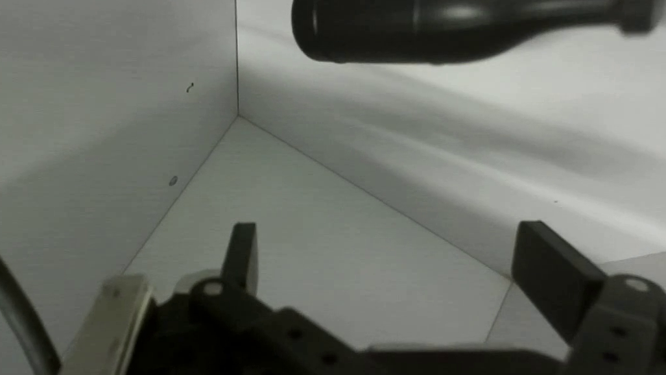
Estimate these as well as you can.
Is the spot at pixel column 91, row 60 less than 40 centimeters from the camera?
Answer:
Yes
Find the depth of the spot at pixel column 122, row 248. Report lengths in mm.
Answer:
286 millimeters or so.
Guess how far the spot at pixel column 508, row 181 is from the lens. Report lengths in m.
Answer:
The camera is 0.246 meters from the spot at pixel column 508, row 181.
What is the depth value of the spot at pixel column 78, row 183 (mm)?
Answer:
Close to 200 millimeters.
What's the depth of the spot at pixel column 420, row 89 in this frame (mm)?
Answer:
222 millimeters from the camera.
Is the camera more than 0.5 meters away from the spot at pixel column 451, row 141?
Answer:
No
